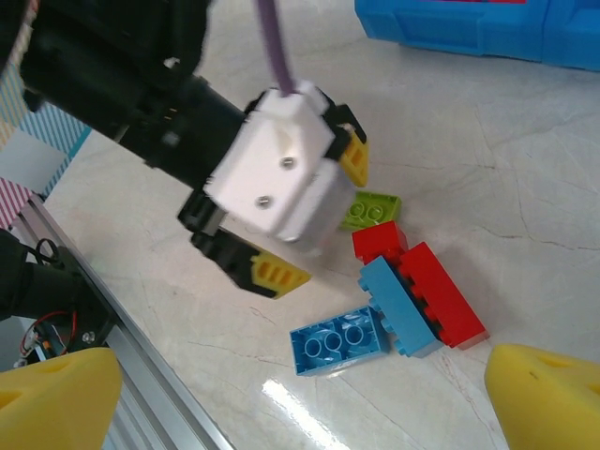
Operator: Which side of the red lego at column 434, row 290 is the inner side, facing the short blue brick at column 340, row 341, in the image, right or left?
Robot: left
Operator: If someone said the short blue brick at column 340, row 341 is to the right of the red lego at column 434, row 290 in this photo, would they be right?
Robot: no
